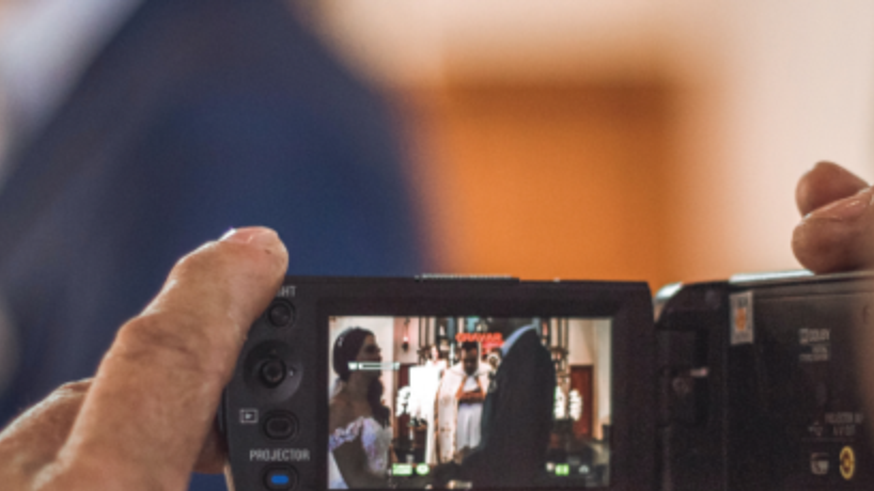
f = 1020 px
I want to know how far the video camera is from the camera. That's 21.7 cm.
